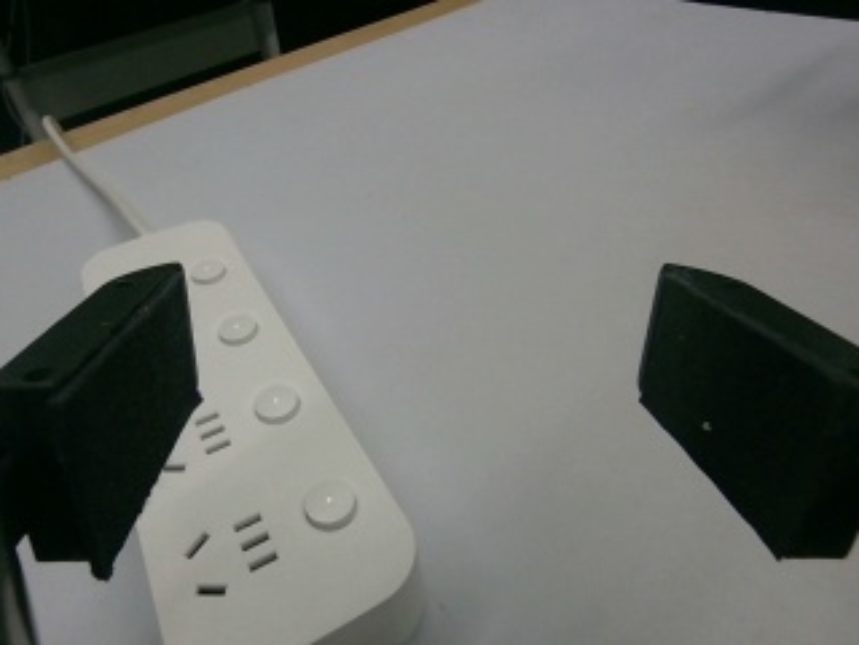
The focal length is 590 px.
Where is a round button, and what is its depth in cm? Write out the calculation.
Pixel: (328, 501)
Edge pixels: (312, 524), (348, 488)
Apparent size = sqrt((348 - 312)^2 + (524 - 488)^2) = 51 px
Physical size: about 1.4 cm
Distance = focal length * physical size / apparent size = 590 * 1.4 / 51 = 16.2 cm
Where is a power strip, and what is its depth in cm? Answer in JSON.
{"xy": [280, 557], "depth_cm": 15.7}
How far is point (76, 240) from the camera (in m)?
0.339
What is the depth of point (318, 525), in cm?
16.2
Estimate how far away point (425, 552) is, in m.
0.185
